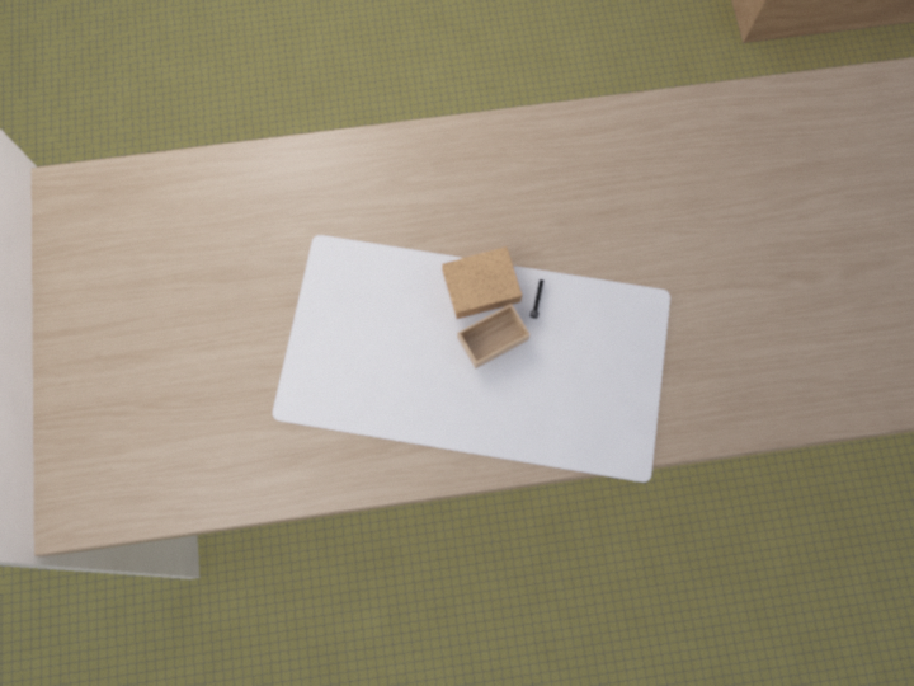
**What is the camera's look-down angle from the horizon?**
74 degrees.

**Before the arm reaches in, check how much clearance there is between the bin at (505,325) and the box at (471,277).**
6 millimeters.

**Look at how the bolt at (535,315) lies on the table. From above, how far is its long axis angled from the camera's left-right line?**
77 degrees.

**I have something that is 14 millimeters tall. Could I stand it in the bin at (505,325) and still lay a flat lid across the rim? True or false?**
True.

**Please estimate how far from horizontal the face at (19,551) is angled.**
90 degrees.

